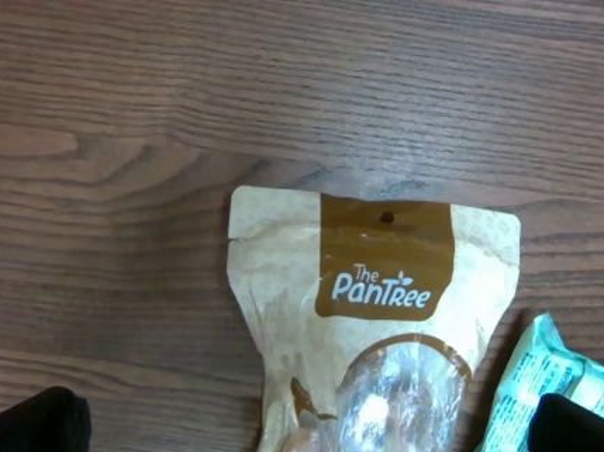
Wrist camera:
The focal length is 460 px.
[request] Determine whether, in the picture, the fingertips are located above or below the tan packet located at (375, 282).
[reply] below
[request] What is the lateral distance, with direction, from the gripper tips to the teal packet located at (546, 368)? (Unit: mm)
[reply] right: 125 mm
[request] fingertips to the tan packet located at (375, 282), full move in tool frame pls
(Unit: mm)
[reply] right: 35 mm, down: 36 mm, forward: 120 mm
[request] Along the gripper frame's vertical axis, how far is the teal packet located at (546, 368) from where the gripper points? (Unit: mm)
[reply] down: 82 mm
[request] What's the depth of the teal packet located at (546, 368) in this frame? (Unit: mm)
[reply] 232 mm
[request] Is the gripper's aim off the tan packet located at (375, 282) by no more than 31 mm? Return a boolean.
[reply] false
